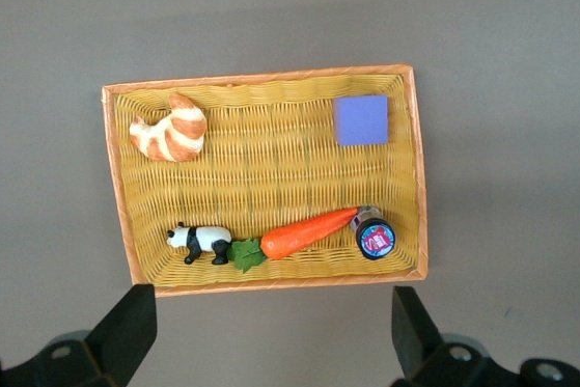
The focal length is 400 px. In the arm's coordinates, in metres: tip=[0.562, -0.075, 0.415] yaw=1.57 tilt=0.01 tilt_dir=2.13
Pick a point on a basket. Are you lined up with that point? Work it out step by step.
Basket: pixel (271, 168)
Where the gripper would land: (290, 177)
Offset right in the image ≈ -0.027 m
Offset up in the image ≈ 0.013 m
Image right, in the arm's axes = (cos(yaw), sin(yaw)) = (cos(1.57), sin(1.57)) = (0.001, 1.000)
Image up, in the arm's axes = (-sin(yaw), cos(yaw)) = (-1.000, 0.001)
Move = offset right × image right + offset up × image up = -0.027 × (0.001, 1.000) + 0.013 × (-1.000, 0.001) = (-0.013, -0.027) m
New position = tip + move = (0.562, -0.075) + (-0.013, -0.027) = (0.549, -0.102) m
Length of the move = √((-0.013)² + (-0.027)²) = 0.030 m
Lined up (within 0.02 m)? 0.030 ≥ 0.02, so no
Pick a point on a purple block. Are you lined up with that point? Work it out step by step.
Purple block: pixel (361, 116)
Where the gripper would land: (290, 177)
Offset right in the image ≈ 0.092 m
Offset up in the image ≈ 0.083 m
Image right, in the arm's axes = (cos(yaw), sin(yaw)) = (cos(1.57), sin(1.57)) = (0.001, 1.000)
Image up, in the arm's axes = (-sin(yaw), cos(yaw)) = (-1.000, 0.001)
Move = offset right × image right + offset up × image up = 0.092 × (0.001, 1.000) + 0.083 × (-1.000, 0.001) = (-0.083, 0.092) m
New position = tip + move = (0.562, -0.075) + (-0.083, 0.092) = (0.479, 0.017) m
Length of the move = √((-0.083)² + 0.092²) = 0.124 m
Lined up (within 0.02 m)? 0.124 ≥ 0.02, so no
